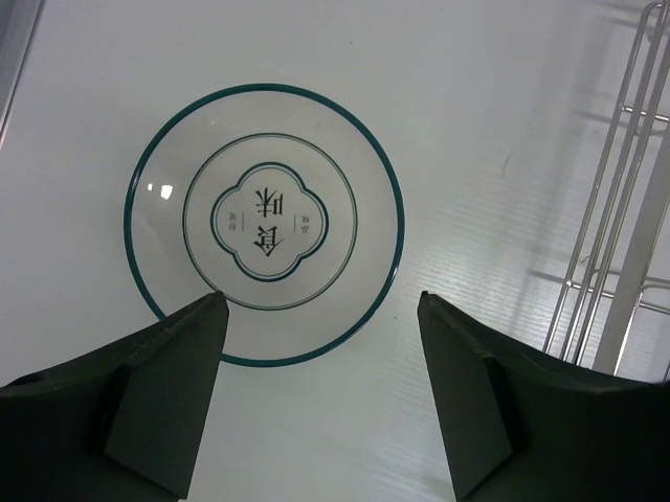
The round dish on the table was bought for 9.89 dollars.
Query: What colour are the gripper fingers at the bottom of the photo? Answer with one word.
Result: Black
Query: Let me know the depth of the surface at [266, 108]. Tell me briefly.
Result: From where the picture was taken, the surface at [266, 108] is about 27.8 cm away.
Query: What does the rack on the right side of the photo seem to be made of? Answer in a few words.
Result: Metal wire
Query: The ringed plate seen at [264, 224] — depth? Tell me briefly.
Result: The ringed plate seen at [264, 224] lies at roughly 27.7 cm from the camera.
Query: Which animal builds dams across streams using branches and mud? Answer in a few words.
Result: The beaver
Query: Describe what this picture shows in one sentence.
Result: A round white plate with dark green rings and Chinese characters lies on a pale surface, with a wire rack to the right and two dark gripper fingers at the bottom.
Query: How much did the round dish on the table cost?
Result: The round dish cost 9.89 dollars.
